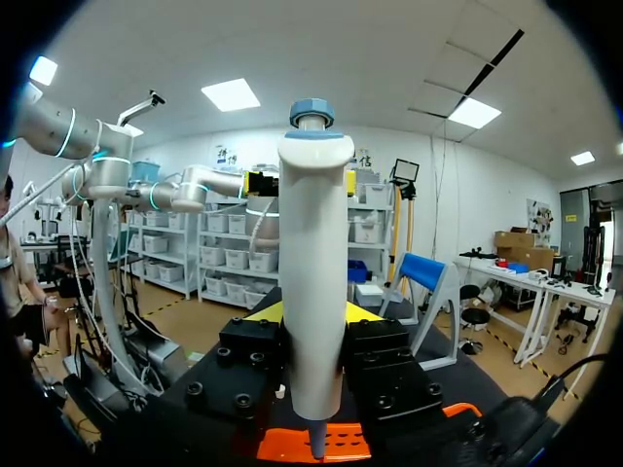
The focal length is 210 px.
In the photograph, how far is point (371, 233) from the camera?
2.099 meters

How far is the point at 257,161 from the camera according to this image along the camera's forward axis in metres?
2.846

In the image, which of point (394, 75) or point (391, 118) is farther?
point (391, 118)

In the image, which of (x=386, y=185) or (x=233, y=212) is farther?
(x=233, y=212)

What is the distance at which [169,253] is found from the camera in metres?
2.737

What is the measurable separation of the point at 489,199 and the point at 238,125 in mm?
4279

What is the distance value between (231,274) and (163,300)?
1.096 m

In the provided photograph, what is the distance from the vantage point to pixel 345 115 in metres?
2.483

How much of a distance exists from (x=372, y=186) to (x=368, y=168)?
0.651 m

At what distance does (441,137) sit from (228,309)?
3961mm

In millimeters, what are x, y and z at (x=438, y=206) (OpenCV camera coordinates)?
(1784, -291, 2595)

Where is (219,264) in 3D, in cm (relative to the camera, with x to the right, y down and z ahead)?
(-121.7, 47.3, 237.5)

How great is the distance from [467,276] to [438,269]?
2.652 metres

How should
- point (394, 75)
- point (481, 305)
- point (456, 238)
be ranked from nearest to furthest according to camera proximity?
point (394, 75) < point (481, 305) < point (456, 238)

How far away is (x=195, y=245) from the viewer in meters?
2.687

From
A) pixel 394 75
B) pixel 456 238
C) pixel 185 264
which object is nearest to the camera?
pixel 394 75

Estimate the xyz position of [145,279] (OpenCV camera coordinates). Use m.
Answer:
(-2.979, 0.928, 2.591)

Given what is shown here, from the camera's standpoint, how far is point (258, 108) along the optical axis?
7.736 ft

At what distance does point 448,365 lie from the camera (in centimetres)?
34.8

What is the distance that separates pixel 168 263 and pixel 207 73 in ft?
9.418

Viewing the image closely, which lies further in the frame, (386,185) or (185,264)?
(185,264)

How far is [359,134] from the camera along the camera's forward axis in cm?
272.3

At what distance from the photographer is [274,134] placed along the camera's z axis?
111.73 inches
